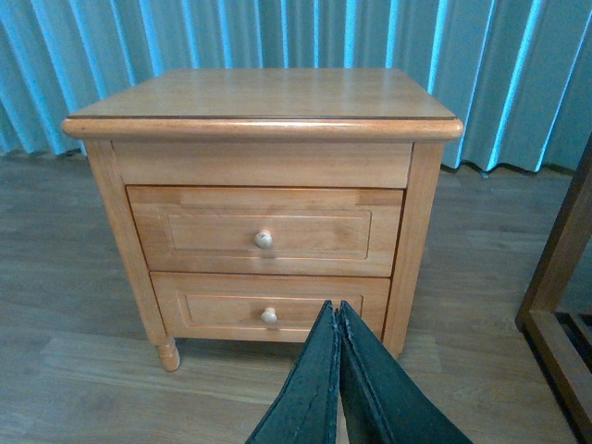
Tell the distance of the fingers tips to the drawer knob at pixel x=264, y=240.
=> Distance from the fingertips to the drawer knob at pixel x=264, y=240: 39.9 cm.
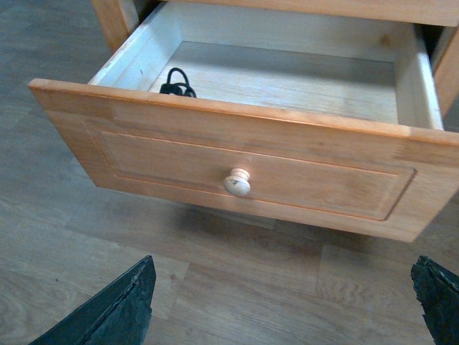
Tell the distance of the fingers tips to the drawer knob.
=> Distance from the fingertips to the drawer knob: 18.6 cm.
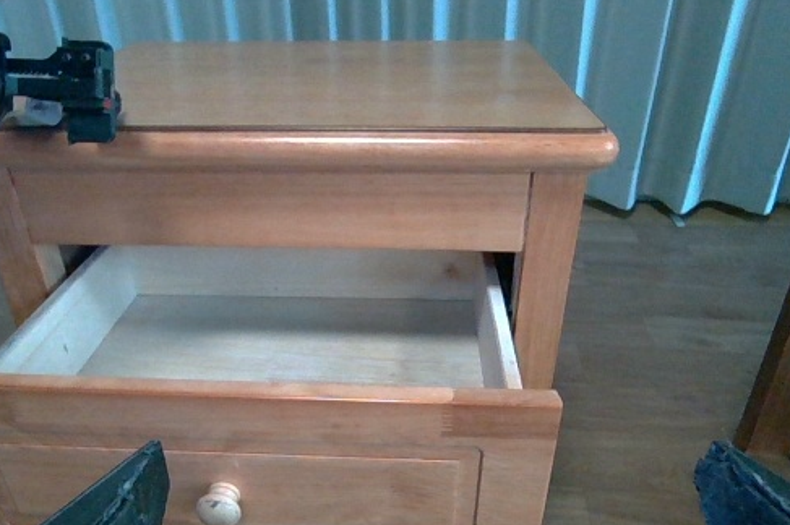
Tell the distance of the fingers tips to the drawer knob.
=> Distance from the fingertips to the drawer knob: 28.6 cm.
